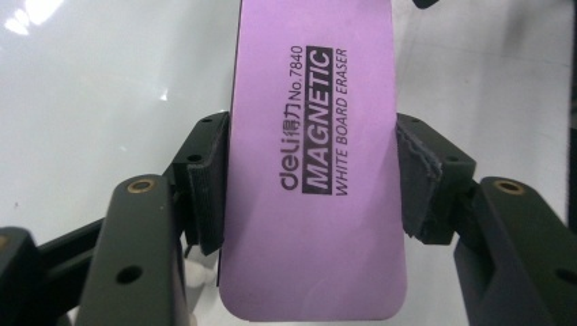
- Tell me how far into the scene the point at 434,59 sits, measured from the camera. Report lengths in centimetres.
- 23.5 cm
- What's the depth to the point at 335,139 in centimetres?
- 9.9 cm
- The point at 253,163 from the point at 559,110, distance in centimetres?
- 22.3 cm
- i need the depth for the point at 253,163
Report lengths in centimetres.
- 9.6 cm
